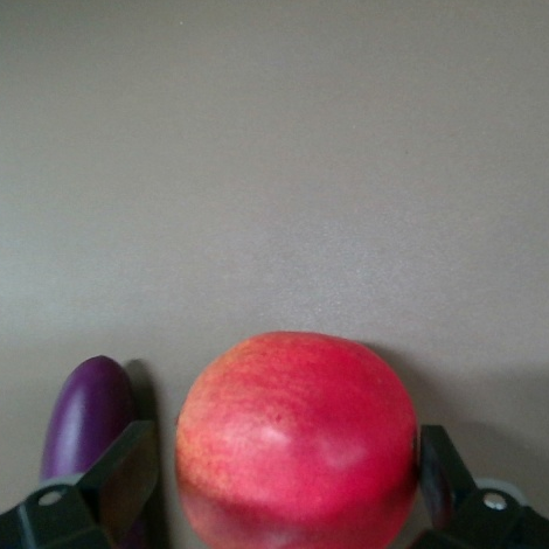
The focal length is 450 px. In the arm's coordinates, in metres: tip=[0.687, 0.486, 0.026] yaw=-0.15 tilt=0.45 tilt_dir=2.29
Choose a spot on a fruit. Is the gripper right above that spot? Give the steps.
Fruit: pixel (297, 438)
Going straight down, the gripper lands at: (292, 435)
Error right in the image: about 0.019 m
Error up in the image: about 0.007 m
Image right, in the arm's axes = (cos(yaw), sin(yaw)) = (cos(-0.15), sin(-0.15)) = (0.989, -0.149)
Image up, in the arm's axes = (-sin(yaw), cos(yaw)) = (0.149, 0.989)
Move = error right * image right + error up * image up = 0.019 * (0.989, -0.149) + 0.007 * (0.149, 0.989) = (0.020, 0.004) m
Goal = tip + move = (0.687, 0.486) + (0.020, 0.004) = (0.707, 0.490) m
Length of the move = sqrt(0.020^2 + 0.004^2) = 0.02040 m
Lined up (within 0.02 m)? 0.02040 >= 0.02, so no
